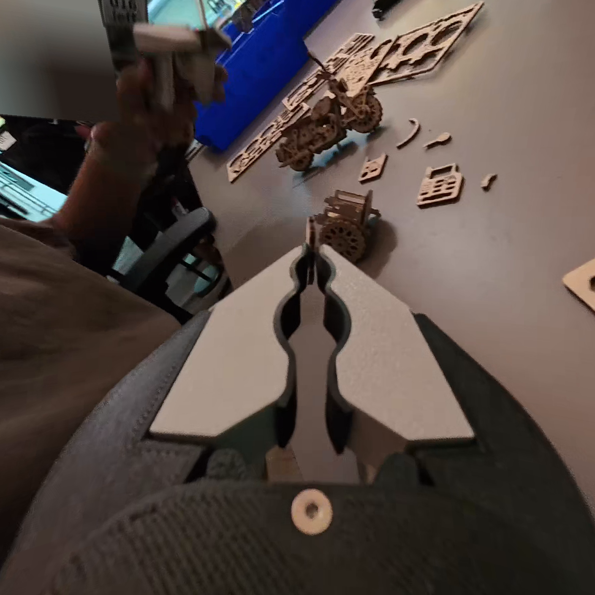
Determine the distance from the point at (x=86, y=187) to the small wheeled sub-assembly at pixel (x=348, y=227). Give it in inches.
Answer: About 14.0 inches
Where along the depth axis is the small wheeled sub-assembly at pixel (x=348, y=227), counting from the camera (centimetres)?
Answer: About 22.3 centimetres
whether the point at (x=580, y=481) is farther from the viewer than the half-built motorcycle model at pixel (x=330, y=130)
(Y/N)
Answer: N
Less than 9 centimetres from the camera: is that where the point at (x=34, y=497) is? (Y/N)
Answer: N
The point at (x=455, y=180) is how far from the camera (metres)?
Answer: About 0.214 metres
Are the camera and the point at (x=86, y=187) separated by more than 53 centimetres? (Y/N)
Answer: N
